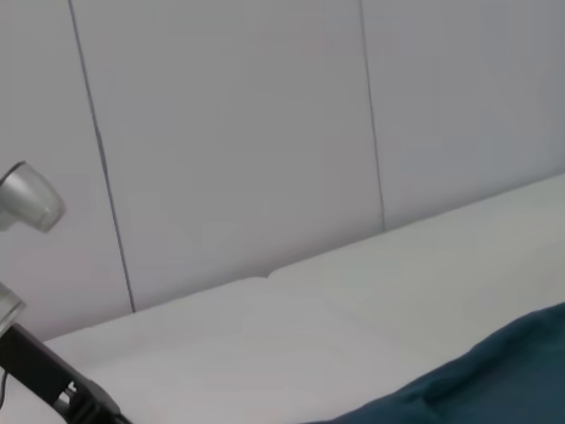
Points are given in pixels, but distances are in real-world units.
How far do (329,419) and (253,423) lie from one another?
0.234 feet

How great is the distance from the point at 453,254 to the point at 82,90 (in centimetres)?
49.9

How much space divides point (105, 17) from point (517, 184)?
0.73m

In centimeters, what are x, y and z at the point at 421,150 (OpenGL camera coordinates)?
(20.2, 9.1, -108.3)

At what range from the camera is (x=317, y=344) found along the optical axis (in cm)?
73.6

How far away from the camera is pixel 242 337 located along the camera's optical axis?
0.78 metres

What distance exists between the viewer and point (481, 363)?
0.63 m

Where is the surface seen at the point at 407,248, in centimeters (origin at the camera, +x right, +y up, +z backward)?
(16.7, -4.9, -99.4)

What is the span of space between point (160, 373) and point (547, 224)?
58.0 cm

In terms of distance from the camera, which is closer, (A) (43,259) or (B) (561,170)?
(A) (43,259)

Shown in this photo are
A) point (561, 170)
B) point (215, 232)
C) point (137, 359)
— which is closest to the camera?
point (137, 359)

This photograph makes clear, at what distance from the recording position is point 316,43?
94.7cm

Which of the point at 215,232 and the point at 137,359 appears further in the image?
the point at 215,232

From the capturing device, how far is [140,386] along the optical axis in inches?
27.34

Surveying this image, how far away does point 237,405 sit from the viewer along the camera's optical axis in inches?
25.13

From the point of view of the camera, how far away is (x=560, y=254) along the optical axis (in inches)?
35.41

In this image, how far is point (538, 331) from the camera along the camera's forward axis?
661 mm

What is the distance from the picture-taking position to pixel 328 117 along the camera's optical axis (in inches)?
38.63

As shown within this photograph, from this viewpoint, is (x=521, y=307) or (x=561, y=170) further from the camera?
(x=561, y=170)

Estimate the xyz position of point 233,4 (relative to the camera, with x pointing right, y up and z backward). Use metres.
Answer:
(-0.058, 0.249, -0.874)

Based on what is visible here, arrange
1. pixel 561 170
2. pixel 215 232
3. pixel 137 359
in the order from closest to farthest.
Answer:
pixel 137 359
pixel 215 232
pixel 561 170

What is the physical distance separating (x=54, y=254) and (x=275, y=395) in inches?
12.85

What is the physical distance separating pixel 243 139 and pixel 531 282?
0.37 metres
